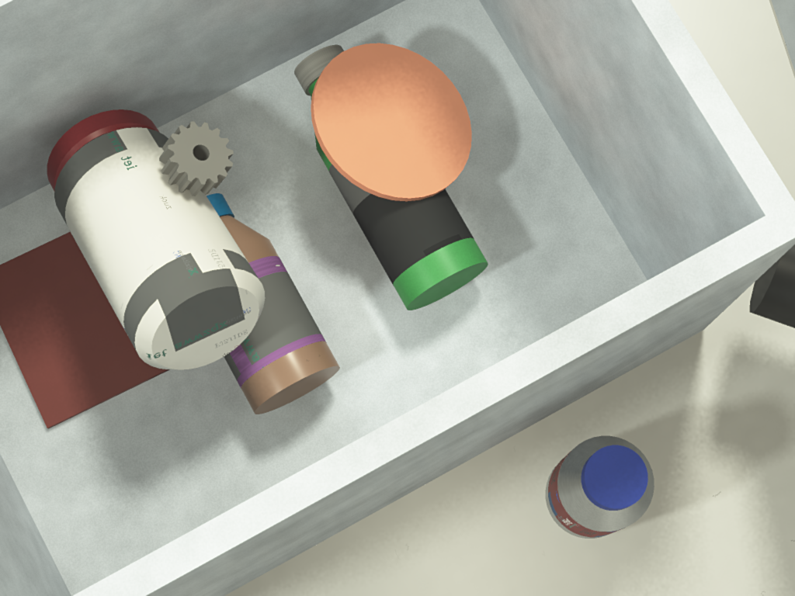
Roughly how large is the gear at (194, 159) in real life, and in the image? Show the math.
True span ~ 3.4 cm
Endpoints: (175, 183), (219, 130)
Apparent span = sqrt((219 - 175)**2 + (183 - 130)**2) = 69 px
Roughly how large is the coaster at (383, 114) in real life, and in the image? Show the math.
True span ~ 9.0 cm
Endpoints: (330, 61), (451, 182)
Apparent span = sqrt((451 - 330)**2 + (182 - 61)**2) = 171 px
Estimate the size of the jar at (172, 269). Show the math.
True span ~ 14.1 cm
Endpoints: (88, 117), (221, 357)
Apparent span = sqrt((221 - 88)**2 + (357 - 117)**2) = 274 px
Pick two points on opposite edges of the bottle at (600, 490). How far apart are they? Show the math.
True span ~ 4.5 cm
Endpoints: (578, 445), (620, 529)
Apparent span = sqrt((620 - 578)**2 + (529 - 445)**2) = 94 px
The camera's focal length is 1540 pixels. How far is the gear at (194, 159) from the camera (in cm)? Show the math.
Depth = focal length * true span / apparent span = 1540 * 3.4 / 69 = 75.9 cm
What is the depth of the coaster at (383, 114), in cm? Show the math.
Depth = focal length * true span / apparent span = 1540 * 9.0 / 171 = 81.1 cm
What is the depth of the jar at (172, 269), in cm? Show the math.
Depth = focal length * true span / apparent span = 1540 * 14.1 / 274 = 79.2 cm
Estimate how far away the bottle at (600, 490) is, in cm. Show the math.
Depth = focal length * true span / apparent span = 1540 * 4.5 / 94 = 73.7 cm
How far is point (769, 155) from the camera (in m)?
0.86
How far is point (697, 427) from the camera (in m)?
0.83
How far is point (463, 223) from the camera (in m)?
0.81
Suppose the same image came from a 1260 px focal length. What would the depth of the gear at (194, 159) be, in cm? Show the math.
Depth = focal length * true span / apparent span = 1260 * 3.4 / 69 = 62.1 cm
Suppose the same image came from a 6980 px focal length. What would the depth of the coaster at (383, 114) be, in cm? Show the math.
Depth = focal length * true span / apparent span = 6980 * 9.0 / 171 = 367.4 cm
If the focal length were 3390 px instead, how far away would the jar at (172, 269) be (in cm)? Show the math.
Depth = focal length * true span / apparent span = 3390 * 14.1 / 274 = 174.4 cm
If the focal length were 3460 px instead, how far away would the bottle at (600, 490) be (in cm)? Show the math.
Depth = focal length * true span / apparent span = 3460 * 4.5 / 94 = 165.6 cm
